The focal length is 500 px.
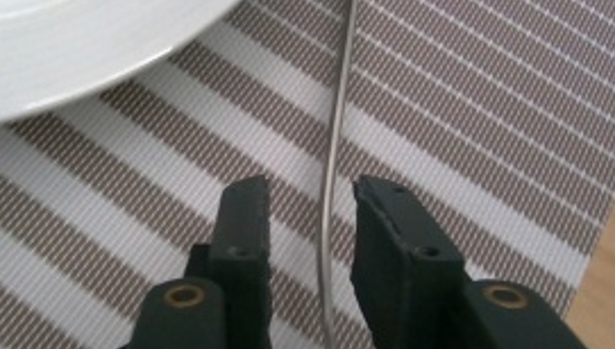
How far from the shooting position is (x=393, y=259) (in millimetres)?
81

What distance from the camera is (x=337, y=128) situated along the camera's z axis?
15.1 centimetres

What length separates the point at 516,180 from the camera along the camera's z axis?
16.1 cm

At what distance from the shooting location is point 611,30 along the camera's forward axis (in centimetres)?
19.0

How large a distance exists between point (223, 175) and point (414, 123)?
6.3 centimetres

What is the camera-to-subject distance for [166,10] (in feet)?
0.390

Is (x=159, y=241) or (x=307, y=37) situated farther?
(x=307, y=37)

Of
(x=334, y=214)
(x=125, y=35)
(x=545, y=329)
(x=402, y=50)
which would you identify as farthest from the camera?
(x=402, y=50)

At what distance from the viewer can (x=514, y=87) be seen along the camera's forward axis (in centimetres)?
17.3

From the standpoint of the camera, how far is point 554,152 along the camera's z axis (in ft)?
0.550

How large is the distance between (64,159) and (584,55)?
0.178 metres

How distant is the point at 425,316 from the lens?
0.077 meters

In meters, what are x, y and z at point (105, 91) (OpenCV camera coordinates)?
(-0.061, -0.025, 0.144)

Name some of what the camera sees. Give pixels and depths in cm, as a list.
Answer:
- striped placemat (493,64): 17.4 cm
- thin metal utensil handle (334,123): 15.2 cm

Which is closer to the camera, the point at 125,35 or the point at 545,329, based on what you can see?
the point at 545,329

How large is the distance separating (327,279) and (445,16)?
102 mm

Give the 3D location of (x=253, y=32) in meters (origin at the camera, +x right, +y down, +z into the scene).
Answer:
(-0.018, -0.046, 0.161)

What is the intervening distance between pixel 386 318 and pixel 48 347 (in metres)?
0.089
